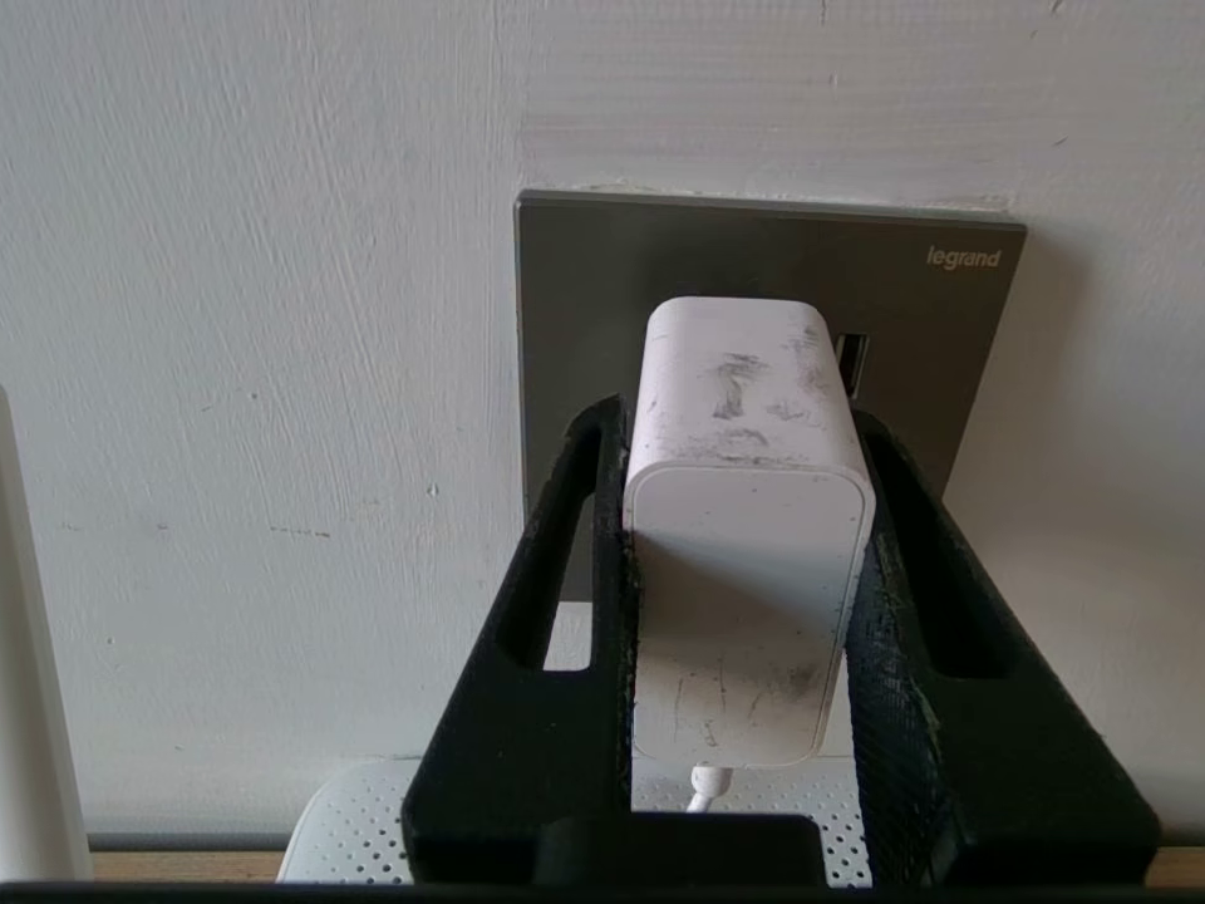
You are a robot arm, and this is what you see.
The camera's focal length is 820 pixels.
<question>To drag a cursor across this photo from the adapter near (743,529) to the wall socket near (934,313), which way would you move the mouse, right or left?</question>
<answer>right</answer>
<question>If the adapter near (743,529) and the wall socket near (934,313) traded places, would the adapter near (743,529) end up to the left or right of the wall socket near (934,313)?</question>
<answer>right</answer>
